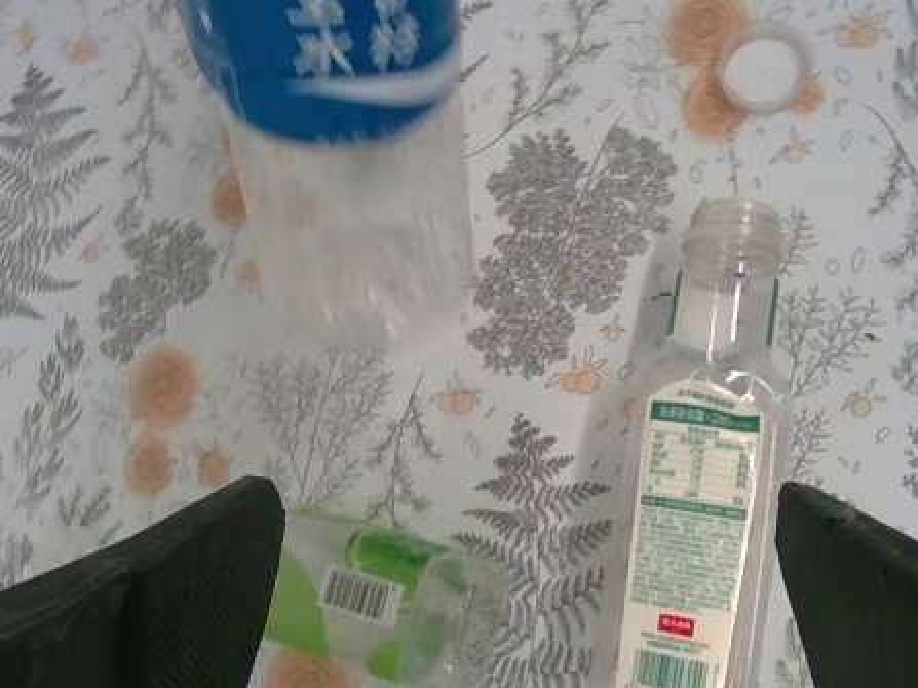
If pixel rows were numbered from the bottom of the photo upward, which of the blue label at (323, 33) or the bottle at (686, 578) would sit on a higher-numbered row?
The blue label
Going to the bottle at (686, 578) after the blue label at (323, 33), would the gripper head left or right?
Right
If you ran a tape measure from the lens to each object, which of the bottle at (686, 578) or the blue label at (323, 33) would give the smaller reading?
The blue label
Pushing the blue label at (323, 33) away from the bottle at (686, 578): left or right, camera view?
Left
